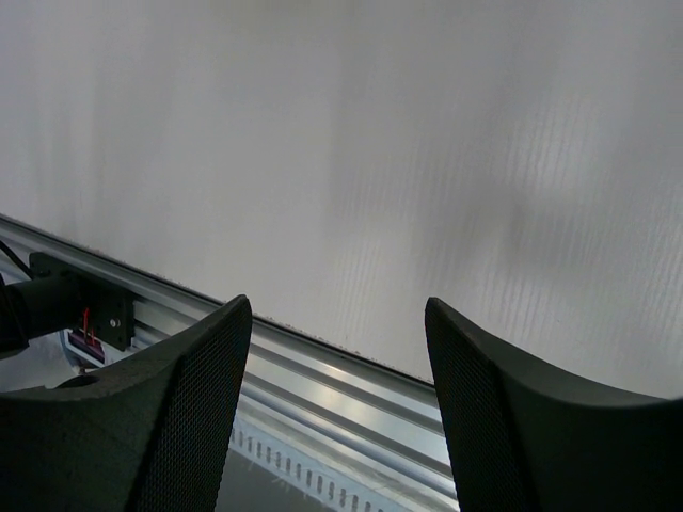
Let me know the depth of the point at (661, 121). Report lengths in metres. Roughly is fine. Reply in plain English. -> It's roughly 0.19m from the lens.
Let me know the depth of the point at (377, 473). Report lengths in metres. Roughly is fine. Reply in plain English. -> It's roughly 0.31m from the lens.
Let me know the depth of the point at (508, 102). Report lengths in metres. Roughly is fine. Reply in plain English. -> It's roughly 0.22m from the lens.
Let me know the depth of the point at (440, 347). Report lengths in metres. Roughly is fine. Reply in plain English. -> It's roughly 0.13m from the lens.
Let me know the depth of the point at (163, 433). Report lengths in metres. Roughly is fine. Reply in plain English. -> It's roughly 0.08m from the lens.
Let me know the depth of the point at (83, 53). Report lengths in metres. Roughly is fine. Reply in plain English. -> It's roughly 0.40m from the lens.
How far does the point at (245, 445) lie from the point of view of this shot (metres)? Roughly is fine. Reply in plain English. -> The camera is 0.38m from the point at (245, 445).
